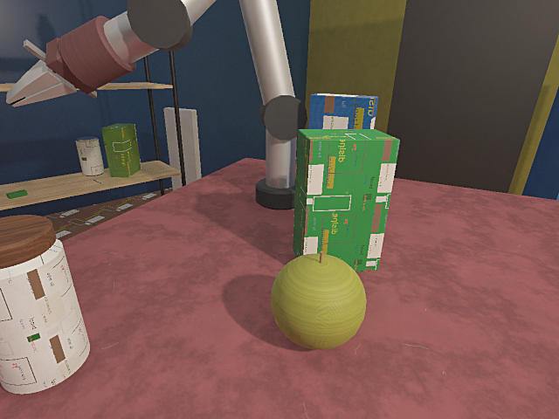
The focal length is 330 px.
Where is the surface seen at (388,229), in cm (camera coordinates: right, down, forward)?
(17.1, 3.1, 51.3)

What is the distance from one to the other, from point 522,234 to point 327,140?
390 mm

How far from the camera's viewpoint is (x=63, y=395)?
243 millimetres

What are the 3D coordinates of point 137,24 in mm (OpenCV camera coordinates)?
(-172, -223, 394)

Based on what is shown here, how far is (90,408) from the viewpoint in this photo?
0.23m

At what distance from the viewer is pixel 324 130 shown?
38.1 centimetres

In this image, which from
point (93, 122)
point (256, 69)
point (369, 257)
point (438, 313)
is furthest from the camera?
point (93, 122)

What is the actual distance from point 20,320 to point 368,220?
0.32 m

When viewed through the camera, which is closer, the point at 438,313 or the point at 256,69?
the point at 438,313

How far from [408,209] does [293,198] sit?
0.691ft

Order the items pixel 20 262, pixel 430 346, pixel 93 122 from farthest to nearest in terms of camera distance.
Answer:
1. pixel 93 122
2. pixel 430 346
3. pixel 20 262

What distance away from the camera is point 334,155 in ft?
1.11

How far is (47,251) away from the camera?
225 mm

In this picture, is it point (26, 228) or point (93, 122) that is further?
point (93, 122)

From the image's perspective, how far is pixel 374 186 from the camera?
358mm

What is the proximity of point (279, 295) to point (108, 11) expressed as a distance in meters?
2.47

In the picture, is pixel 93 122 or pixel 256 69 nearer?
pixel 256 69

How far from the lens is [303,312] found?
253mm

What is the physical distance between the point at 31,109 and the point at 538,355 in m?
2.50

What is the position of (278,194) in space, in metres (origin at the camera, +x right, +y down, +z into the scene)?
(-0.002, -0.026, 0.557)

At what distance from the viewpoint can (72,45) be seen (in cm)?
41.5

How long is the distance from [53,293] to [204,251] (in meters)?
0.22

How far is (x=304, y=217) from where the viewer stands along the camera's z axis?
1.207 ft
